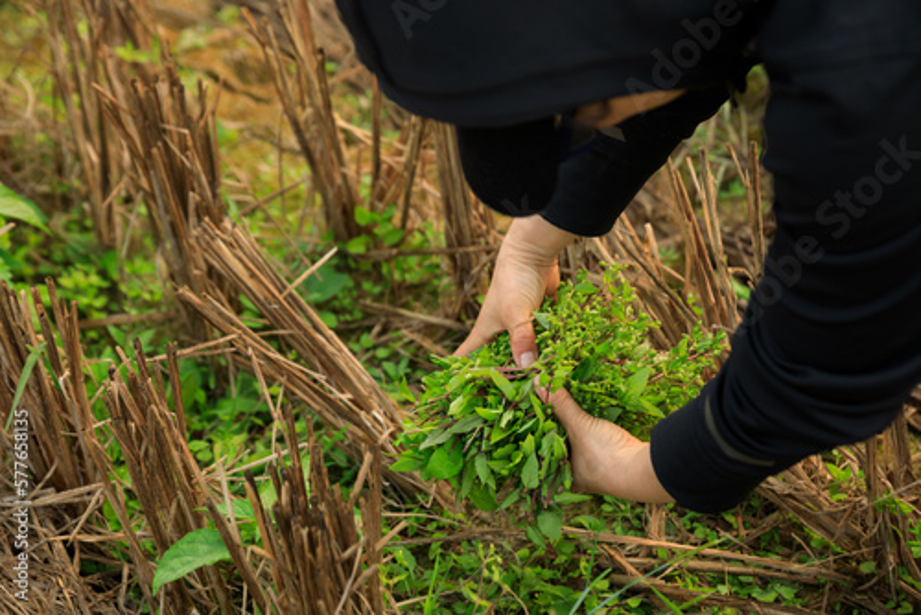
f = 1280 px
How long is the harvested greens in hand at x=525, y=431 physically? (in cm) A rough figure will do. 30 cm
Depth estimate for the harvested greens in hand at x=525, y=431, please. (in cm) A rough figure will do. 107 cm
